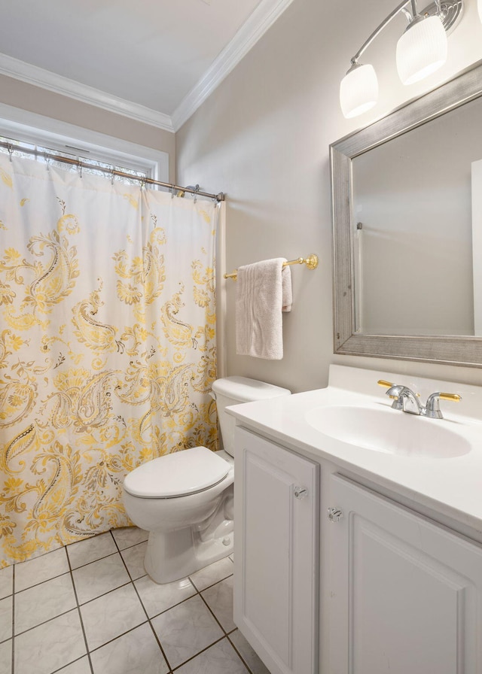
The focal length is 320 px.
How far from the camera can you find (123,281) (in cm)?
162

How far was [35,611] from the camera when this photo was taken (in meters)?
1.18

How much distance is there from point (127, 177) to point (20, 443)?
4.45ft

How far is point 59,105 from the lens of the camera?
1.99m

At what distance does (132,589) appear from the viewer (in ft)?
4.18

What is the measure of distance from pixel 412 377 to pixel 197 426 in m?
1.27

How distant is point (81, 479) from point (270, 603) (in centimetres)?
112

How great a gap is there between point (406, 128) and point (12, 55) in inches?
85.6

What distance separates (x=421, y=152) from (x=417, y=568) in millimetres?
1074

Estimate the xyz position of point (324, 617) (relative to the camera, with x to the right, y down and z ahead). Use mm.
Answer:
(185, 625, 709)

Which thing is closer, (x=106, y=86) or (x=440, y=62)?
(x=440, y=62)

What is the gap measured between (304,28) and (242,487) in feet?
5.94

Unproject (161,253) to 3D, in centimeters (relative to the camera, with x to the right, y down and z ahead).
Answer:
(-43, -45, 173)

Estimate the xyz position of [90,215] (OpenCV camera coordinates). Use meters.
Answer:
(-0.73, -0.59, 1.54)

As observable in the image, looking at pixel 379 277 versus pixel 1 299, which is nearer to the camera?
pixel 379 277

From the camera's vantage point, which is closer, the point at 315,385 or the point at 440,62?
the point at 440,62

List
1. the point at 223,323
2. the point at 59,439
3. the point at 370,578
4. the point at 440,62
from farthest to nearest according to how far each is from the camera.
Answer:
the point at 223,323, the point at 59,439, the point at 440,62, the point at 370,578

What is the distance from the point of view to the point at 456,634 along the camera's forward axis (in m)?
0.47

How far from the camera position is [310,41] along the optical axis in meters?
1.32

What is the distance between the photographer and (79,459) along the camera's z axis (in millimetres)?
1552

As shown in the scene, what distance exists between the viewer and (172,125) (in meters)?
2.37

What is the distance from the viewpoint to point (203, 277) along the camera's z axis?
1.89m

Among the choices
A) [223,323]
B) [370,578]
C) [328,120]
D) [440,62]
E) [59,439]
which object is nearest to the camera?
[370,578]
